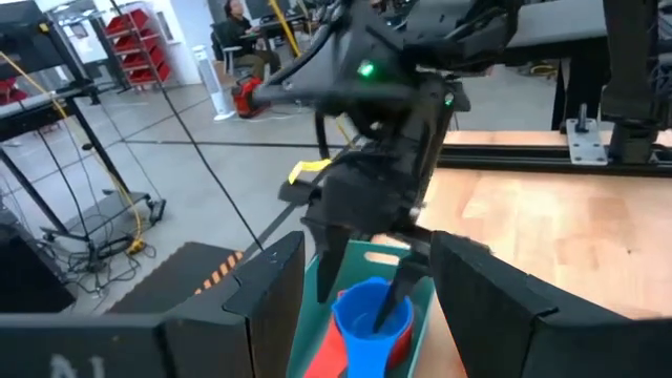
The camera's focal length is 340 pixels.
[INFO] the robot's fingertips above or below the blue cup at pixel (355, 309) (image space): above
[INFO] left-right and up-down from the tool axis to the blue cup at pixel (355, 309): 0.8 centimetres right, 19.6 centimetres down
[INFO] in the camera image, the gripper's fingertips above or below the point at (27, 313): above
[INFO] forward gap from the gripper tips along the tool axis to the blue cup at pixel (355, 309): 21.5 centimetres
